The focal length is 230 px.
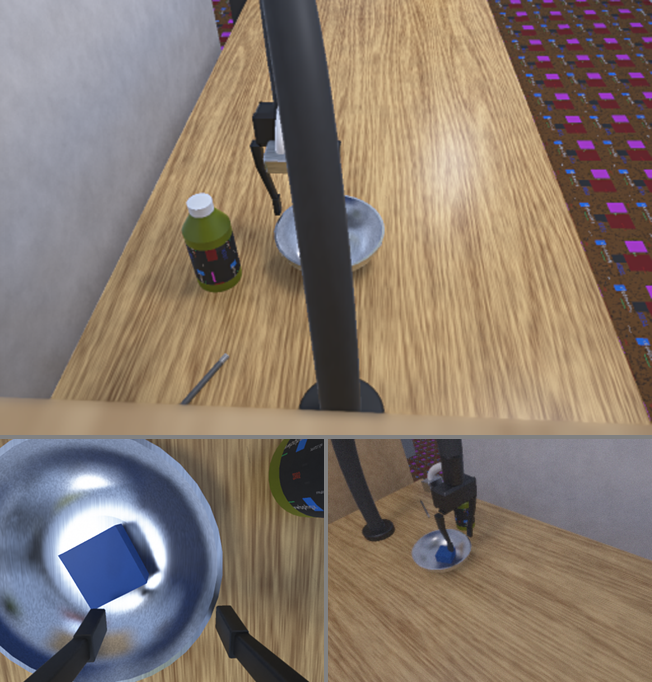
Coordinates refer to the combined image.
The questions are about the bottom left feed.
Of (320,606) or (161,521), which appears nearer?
(161,521)

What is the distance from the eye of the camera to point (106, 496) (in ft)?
0.519

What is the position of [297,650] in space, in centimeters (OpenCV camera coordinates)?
(10.8, 7.2, 18.6)

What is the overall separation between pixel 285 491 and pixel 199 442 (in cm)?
6.4

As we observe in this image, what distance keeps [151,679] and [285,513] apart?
16.4 cm

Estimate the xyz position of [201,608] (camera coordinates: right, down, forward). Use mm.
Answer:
(24, 29, 143)

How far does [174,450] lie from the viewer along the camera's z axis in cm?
15.7

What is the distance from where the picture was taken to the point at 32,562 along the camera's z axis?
0.162 metres

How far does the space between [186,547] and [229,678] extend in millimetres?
118

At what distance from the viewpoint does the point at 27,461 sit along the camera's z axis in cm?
13.0

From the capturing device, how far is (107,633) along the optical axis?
169mm

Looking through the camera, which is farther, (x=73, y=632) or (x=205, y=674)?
(x=205, y=674)

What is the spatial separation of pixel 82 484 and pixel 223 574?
0.381 ft

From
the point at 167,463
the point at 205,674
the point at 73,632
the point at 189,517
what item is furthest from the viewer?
the point at 205,674

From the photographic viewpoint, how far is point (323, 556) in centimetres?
17.1

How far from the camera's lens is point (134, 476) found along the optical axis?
145 millimetres

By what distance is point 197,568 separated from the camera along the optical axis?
15.0cm
